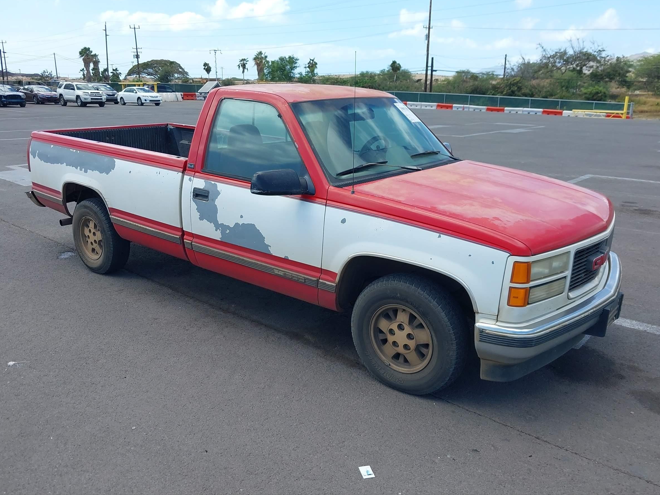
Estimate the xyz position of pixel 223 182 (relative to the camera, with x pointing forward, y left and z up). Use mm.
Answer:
(4583, 823, 498)

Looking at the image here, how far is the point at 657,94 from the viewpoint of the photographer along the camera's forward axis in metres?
61.1

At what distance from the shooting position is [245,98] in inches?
182

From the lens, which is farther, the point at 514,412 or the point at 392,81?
the point at 392,81

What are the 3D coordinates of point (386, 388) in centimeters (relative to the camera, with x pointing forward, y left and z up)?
(399, -37, -94)

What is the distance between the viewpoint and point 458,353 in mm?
3598

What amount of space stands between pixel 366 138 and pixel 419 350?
166 centimetres

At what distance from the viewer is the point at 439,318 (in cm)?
358

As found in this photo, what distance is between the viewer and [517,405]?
3836 mm

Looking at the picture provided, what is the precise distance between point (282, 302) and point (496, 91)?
60.8m

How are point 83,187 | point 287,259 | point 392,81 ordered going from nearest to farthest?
point 287,259
point 83,187
point 392,81

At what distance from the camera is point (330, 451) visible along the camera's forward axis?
3302 millimetres

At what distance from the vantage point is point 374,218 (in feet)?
12.3

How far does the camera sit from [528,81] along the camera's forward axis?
64.2 meters

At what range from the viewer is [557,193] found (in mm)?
4166

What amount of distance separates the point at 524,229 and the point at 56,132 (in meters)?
5.32

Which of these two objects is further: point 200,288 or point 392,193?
point 200,288

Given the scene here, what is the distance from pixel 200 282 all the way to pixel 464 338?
10.2 feet

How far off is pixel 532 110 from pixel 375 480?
4577 centimetres

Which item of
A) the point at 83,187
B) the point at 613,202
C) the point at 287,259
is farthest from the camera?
the point at 613,202

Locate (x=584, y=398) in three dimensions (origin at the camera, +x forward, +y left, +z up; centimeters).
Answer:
(390, -165, -98)

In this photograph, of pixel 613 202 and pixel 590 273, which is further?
pixel 613 202

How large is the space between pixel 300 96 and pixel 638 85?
69.4m
